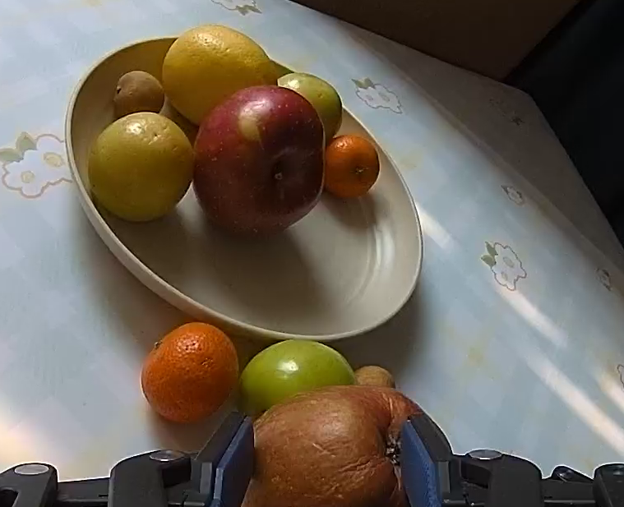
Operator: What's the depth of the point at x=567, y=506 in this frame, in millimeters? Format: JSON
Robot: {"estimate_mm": 88}
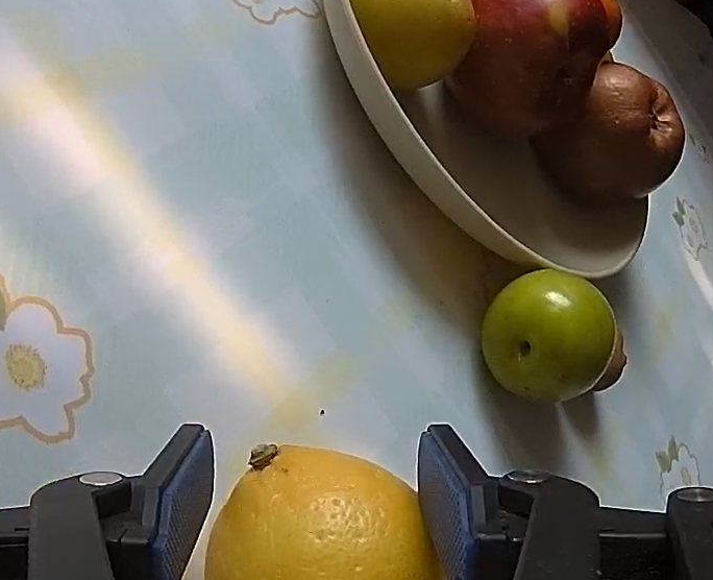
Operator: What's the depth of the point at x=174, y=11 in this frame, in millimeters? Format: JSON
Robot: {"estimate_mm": 226}
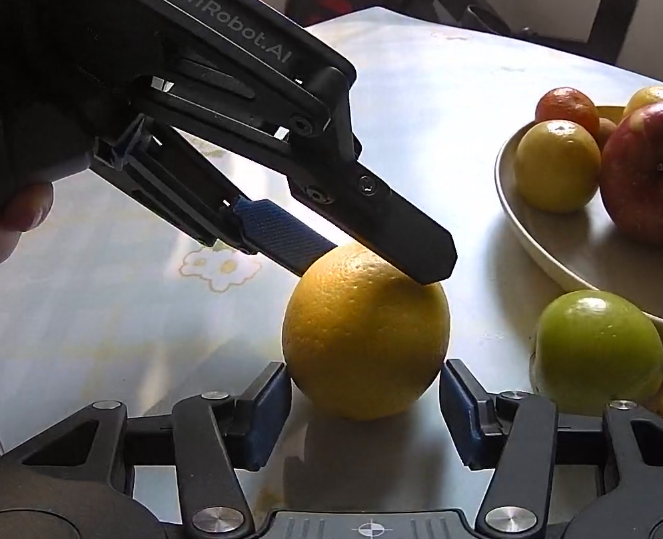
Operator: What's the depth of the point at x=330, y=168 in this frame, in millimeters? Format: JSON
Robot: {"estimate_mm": 123}
